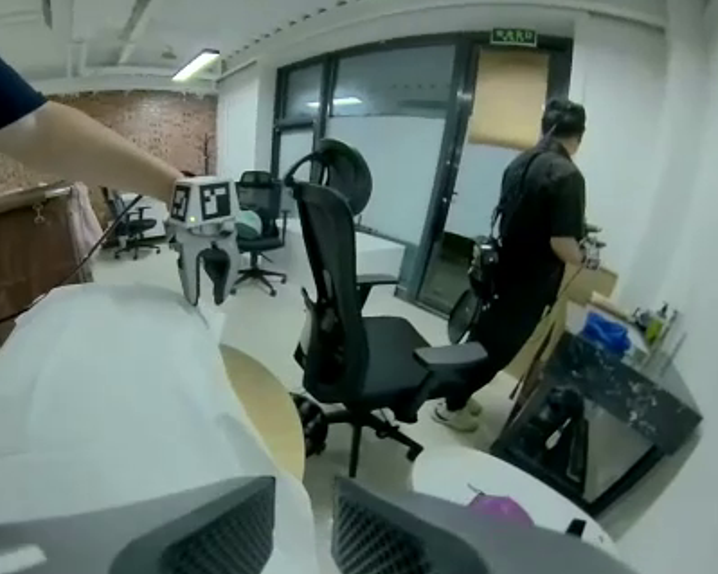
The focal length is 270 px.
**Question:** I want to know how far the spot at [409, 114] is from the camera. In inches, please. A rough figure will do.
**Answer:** roughly 101 inches

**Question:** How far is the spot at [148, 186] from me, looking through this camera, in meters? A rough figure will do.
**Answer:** roughly 0.33 meters

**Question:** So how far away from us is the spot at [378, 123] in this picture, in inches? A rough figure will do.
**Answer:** roughly 110 inches

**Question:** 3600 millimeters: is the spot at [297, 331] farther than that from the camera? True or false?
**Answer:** false

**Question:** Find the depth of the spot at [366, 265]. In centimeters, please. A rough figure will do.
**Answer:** roughly 244 centimeters

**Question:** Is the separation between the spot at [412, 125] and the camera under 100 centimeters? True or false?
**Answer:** false

